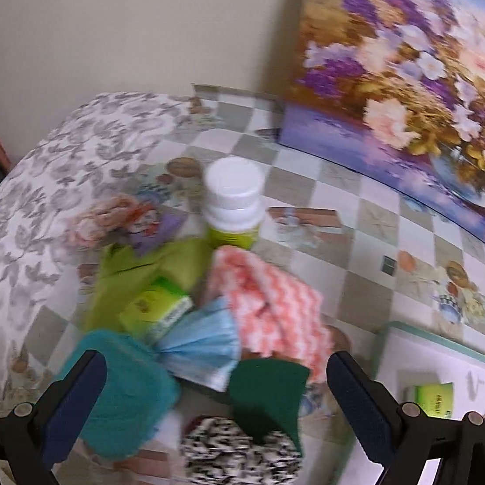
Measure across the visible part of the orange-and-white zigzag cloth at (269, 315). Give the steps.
Physical span ≈ 7.3 cm
Edge pixels: (250, 350), (292, 276)
Span in the image = √((292 - 250)² + (350 - 276)²) = 85 px
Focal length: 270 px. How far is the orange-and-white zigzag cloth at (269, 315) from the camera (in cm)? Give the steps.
Depth = focal length × physical span / span in the image = 270 × 7.3 / 85 = 23.2 cm
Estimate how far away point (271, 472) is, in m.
0.150
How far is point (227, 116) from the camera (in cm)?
41.4
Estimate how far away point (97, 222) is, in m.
0.292
